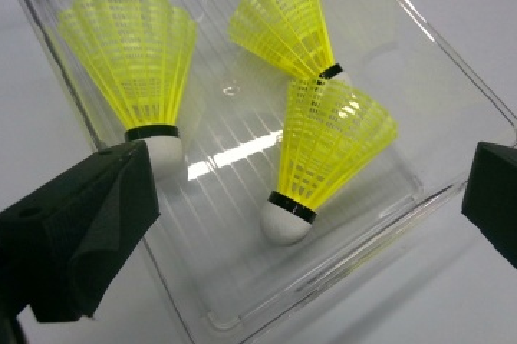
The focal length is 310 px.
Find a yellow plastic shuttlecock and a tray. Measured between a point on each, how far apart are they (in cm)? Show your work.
Yellow plastic shuttlecock: at (129, 37), depth ≈ 14.2 cm
Tray: at (239, 281), depth ≈ 16.0 cm
Gap across the image ≈ 12.7 cm
Depth gap = 16.0 − 14.2 = 1.8 cm
Distance = √(gap across the image² + depth gap²) = √(12.7² + 1.8²) = 12.8 cm
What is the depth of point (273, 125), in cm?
20.1
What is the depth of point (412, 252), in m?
0.186
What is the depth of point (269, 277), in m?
0.164
